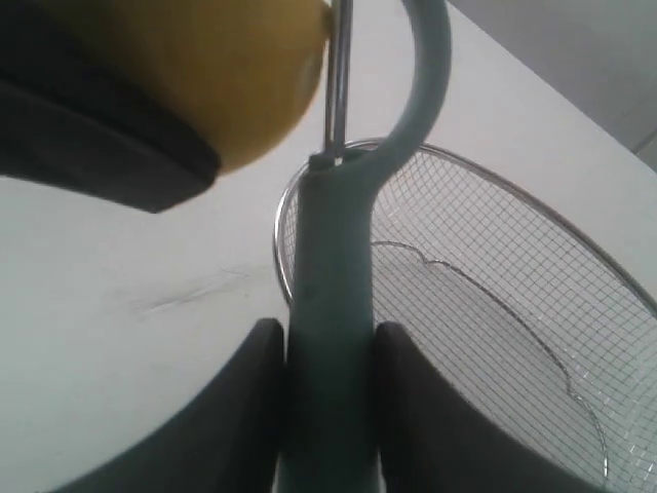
Q1. hey which is further back, pixel (349,458) or pixel (608,315)
A1. pixel (608,315)

Q2. hey which is further back, pixel (243,405) or the peeler seen at (329,298)
A2. the peeler seen at (329,298)

Q3. hey which is further back, pixel (373,334) or pixel (131,117)
A3. pixel (373,334)

